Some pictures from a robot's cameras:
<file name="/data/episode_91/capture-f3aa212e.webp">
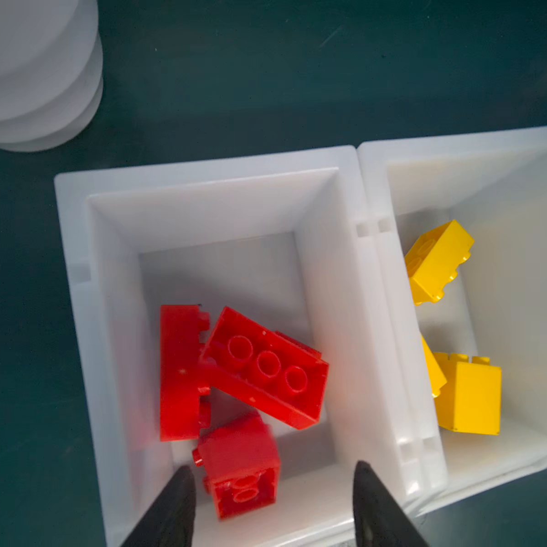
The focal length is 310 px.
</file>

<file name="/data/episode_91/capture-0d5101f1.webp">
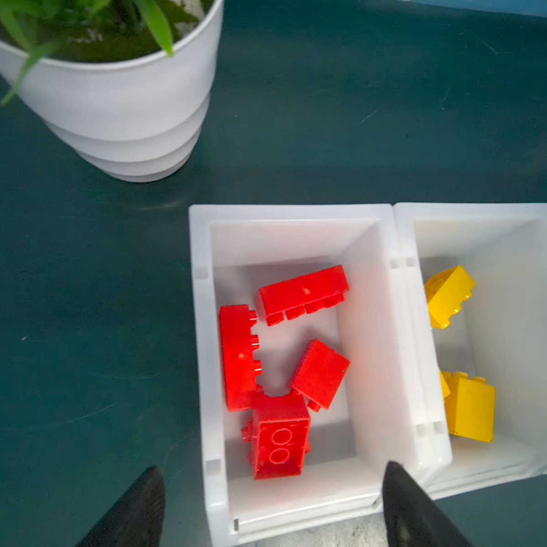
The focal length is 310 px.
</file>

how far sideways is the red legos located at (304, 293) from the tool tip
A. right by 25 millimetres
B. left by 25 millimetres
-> A. right by 25 millimetres
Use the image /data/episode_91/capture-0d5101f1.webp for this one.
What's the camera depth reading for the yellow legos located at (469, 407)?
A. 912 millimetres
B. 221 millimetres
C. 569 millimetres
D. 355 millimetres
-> B. 221 millimetres
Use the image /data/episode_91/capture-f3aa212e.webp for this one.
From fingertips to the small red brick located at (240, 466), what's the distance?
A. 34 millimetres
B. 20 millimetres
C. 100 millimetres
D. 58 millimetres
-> D. 58 millimetres
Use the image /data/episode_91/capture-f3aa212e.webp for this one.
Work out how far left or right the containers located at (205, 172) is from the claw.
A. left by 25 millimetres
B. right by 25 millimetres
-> A. left by 25 millimetres
